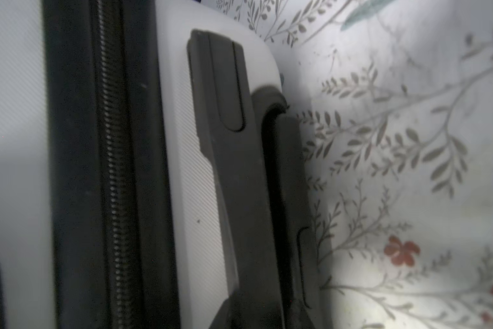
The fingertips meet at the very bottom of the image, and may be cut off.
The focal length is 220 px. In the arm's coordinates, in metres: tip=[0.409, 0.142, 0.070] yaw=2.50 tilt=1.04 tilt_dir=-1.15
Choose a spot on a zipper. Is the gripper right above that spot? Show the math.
Zipper: at (123, 266)
Spot straight below the gripper: (312, 291)
Offset right in the image ≈ -0.013 m
Offset up in the image ≈ 0.025 m
Image right, in the arm's axes = (cos(yaw), sin(yaw)) = (cos(2.50), sin(2.50)) = (-0.801, 0.598)
Image up, in the arm's axes = (-sin(yaw), cos(yaw)) = (-0.598, -0.801)
Move = offset right * image right + offset up * image up = -0.013 * (-0.801, 0.598) + 0.025 * (-0.598, -0.801) = (-0.005, -0.028) m
Target = tip + move = (0.409, 0.142) + (-0.005, -0.028) = (0.404, 0.114) m
Distance to move = sqrt((-0.005)^2 + (-0.028)^2) = 0.028 m
Lined up (within 0.02 m)? 0.028 >= 0.02, so no
